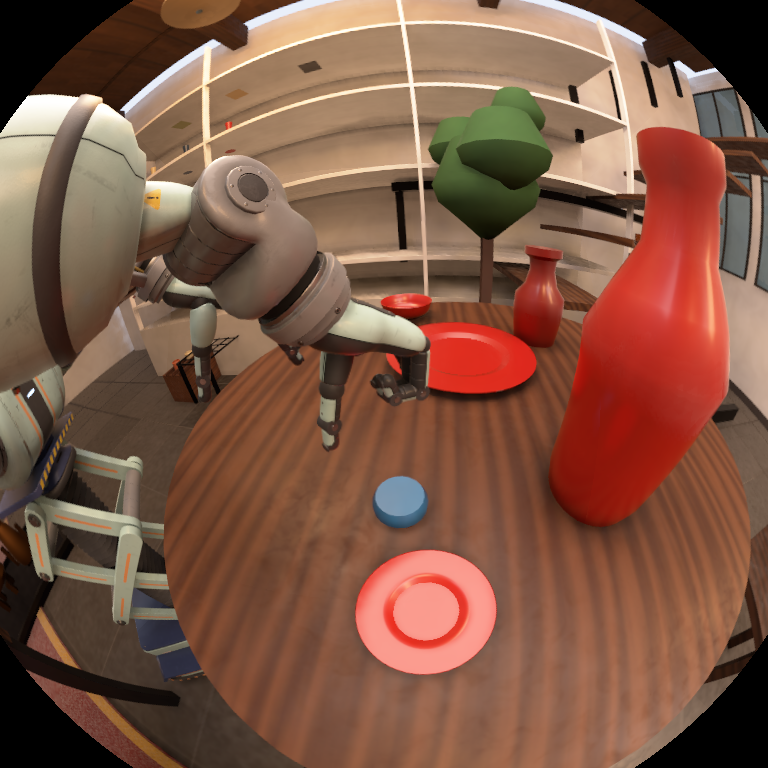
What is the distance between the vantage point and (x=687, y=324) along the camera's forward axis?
115mm

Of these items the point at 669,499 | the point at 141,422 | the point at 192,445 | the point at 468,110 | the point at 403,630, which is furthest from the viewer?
the point at 141,422

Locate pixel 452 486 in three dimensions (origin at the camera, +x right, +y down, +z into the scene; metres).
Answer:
(0.091, 0.137, 0.344)

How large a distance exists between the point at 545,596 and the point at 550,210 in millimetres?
2744

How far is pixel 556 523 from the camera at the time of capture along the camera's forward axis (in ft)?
0.880

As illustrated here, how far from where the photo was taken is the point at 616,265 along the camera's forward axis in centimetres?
200.9

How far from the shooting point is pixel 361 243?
227.9cm

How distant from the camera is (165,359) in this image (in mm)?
2373

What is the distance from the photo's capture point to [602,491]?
0.711 ft

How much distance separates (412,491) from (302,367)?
17.54 inches

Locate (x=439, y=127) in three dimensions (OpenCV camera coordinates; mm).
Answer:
(298, -1376, 1008)

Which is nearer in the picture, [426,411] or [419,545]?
[419,545]

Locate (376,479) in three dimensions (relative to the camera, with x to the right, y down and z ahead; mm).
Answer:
(-10, 132, 366)

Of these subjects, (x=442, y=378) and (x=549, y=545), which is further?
(x=442, y=378)

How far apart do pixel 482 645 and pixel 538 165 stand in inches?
52.86

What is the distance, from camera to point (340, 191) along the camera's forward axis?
2.019m

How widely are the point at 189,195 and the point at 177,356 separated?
305.9 cm

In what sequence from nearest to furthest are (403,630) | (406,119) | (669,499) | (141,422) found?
1. (403,630)
2. (669,499)
3. (406,119)
4. (141,422)

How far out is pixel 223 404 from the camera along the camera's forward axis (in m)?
0.547

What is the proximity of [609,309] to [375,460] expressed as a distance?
352mm

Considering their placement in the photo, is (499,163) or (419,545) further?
(499,163)

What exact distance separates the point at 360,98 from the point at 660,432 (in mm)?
2147

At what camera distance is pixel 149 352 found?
2358 millimetres
